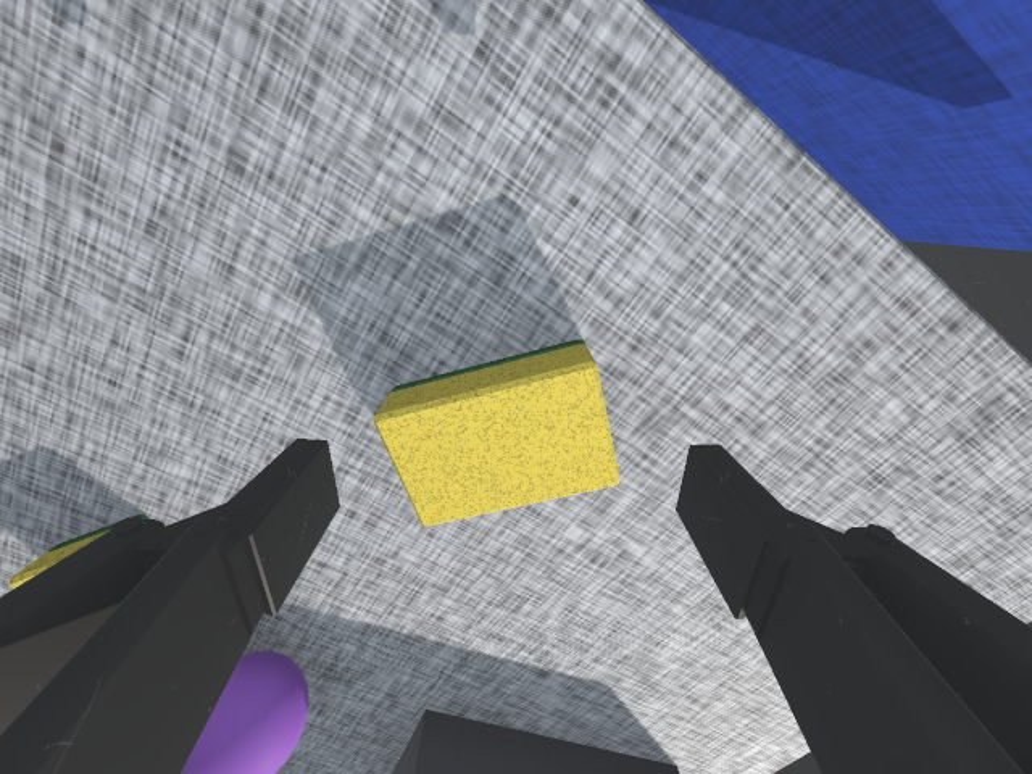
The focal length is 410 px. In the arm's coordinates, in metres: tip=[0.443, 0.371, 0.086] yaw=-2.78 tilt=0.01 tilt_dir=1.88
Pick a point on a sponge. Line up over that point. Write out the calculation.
Sponge: at (500, 434)
Going straight down, the gripper lands at: (510, 414)
Offset right in the image ≈ -0.004 m
Offset up in the image ≈ -0.009 m
Image right, in the arm's axes = (cos(yaw), sin(yaw)) = (cos(-2.78), sin(-2.78)) = (-0.935, -0.354)
Image up, in the arm's axes = (-sin(yaw), cos(yaw)) = (0.354, -0.935)
Move = offset right × image right + offset up × image up = -0.004 × (-0.935, -0.354) + (-0.009) × (0.354, -0.935) = (0.001, 0.010) m
New position = tip + move = (0.443, 0.371) + (0.001, 0.010) = (0.444, 0.381) m
Length of the move = √(0.001² + 0.010²) = 0.010 m
Lined up already (within 0.02 m)? 0.010 < 0.02, so yes
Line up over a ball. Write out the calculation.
Ball: at (253, 718)
Going straight down, the gripper lands at: (510, 414)
Offset right in the image ≈ -0.133 m
Offset up in the image ≈ -0.174 m
Image right, in the arm's axes = (cos(yaw), sin(yaw)) = (cos(-2.78), sin(-2.78)) = (-0.935, -0.354)
Image up, in the arm's axes = (-sin(yaw), cos(yaw)) = (0.354, -0.935)
Move = offset right × image right + offset up × image up = -0.133 × (-0.935, -0.354) + (-0.174) × (0.354, -0.935) = (0.063, 0.210) m
New position = tip + move = (0.443, 0.371) + (0.063, 0.210) = (0.506, 0.581) m
Length of the move = √(0.063² + 0.210²) = 0.219 m
Lined up already (within 0.02 m)? 0.219 ≥ 0.02, so no
